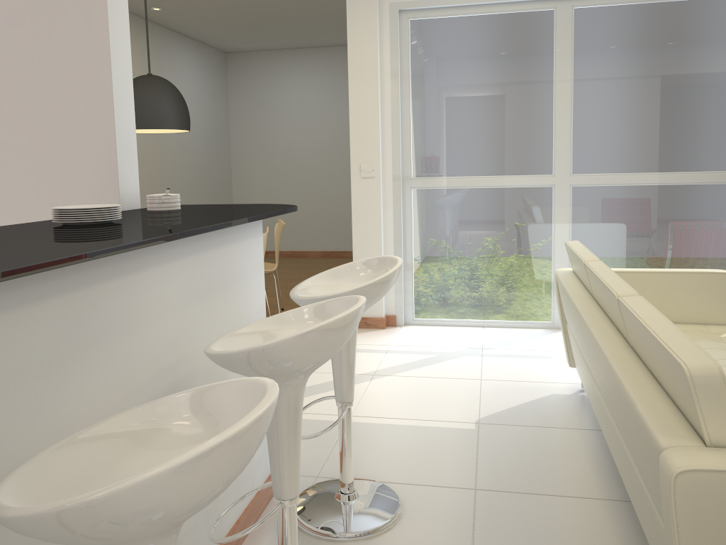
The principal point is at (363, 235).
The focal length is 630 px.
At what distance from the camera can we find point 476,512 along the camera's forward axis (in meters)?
2.49

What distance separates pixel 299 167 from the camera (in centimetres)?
971

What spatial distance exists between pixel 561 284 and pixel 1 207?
9.14 ft

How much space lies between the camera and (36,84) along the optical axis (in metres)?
2.68

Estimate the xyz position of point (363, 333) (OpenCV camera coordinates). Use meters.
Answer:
(0.00, 0.81, 5.23)

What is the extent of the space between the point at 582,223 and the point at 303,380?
3.95m

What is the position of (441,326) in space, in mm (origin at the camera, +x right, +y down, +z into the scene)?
(671, 782, 5379)

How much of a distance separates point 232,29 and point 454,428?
648 cm

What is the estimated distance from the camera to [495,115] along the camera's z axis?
514cm

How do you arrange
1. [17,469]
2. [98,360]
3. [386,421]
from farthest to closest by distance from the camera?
[386,421] > [98,360] > [17,469]

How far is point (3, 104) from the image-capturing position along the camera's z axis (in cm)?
272

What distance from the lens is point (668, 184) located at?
4931 millimetres

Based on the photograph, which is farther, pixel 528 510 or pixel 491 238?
pixel 491 238

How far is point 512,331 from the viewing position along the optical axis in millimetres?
5187

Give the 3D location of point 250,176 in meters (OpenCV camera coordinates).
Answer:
(-1.77, -0.93, 9.88)

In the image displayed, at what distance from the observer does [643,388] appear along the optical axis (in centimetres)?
174

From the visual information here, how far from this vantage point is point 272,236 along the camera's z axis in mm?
9914

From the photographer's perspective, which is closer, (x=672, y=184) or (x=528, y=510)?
(x=528, y=510)

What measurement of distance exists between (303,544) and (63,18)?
7.57ft

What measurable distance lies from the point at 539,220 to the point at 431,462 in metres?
2.77

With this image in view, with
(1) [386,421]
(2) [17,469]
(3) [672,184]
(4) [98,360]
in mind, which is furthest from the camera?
(3) [672,184]

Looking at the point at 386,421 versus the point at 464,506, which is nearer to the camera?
the point at 464,506

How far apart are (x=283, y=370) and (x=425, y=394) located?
2372mm
